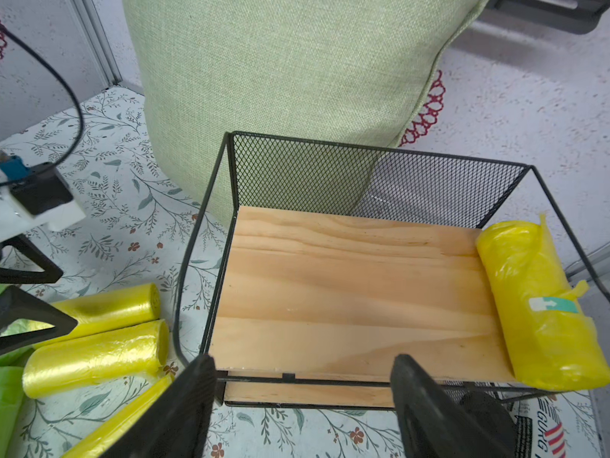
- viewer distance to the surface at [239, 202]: 11.2 inches.
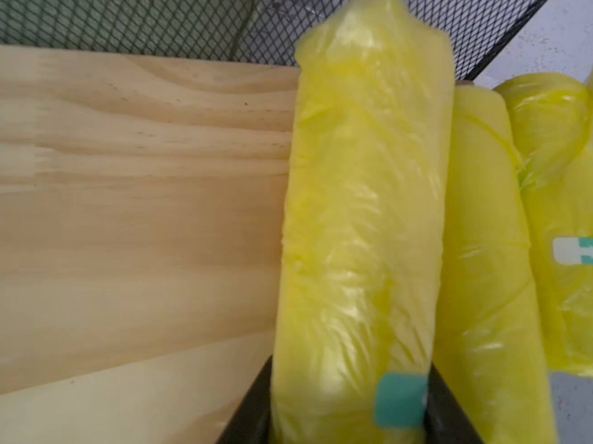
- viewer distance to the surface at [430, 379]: 3.1 inches.
